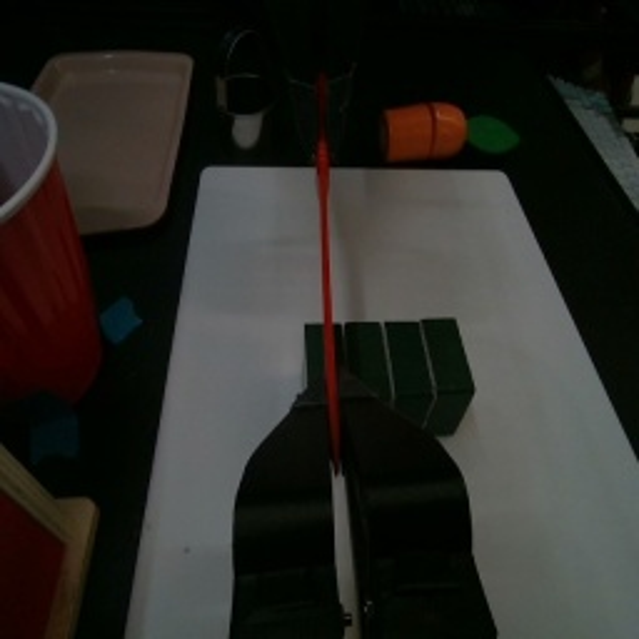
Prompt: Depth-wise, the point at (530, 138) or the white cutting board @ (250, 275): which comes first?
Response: the white cutting board @ (250, 275)

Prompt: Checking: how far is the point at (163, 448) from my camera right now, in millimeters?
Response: 201 millimeters

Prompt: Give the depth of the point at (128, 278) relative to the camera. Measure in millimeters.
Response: 267 millimeters

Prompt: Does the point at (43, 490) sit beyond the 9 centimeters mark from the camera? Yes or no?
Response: yes

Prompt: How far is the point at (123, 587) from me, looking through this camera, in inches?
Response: 6.5 inches

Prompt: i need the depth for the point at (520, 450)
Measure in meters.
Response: 0.206 meters

